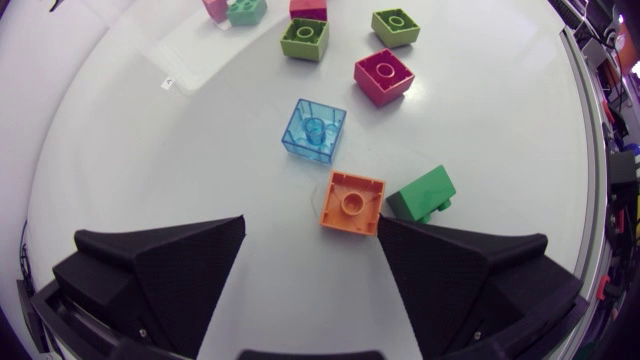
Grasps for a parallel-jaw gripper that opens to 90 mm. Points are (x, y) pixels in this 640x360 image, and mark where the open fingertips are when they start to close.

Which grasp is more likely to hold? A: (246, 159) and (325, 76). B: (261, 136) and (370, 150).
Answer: B

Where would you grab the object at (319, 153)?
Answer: [[279, 126], [355, 148]]

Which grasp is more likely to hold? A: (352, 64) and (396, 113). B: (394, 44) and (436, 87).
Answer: A

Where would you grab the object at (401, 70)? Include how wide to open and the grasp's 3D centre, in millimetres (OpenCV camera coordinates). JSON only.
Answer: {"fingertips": [[338, 105], [417, 66]], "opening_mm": 80, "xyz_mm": [54, -61, 159]}

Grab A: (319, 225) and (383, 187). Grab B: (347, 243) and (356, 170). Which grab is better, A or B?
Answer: B

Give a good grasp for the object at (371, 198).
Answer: [[342, 251], [359, 162]]

